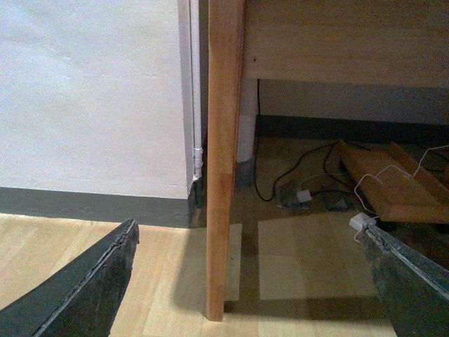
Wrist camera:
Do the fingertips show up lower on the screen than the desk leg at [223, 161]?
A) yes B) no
A
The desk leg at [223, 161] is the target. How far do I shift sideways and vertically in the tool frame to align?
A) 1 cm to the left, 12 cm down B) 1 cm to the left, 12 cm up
A
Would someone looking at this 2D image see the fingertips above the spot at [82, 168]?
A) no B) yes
A
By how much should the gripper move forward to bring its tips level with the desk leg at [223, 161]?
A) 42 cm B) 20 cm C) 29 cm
C
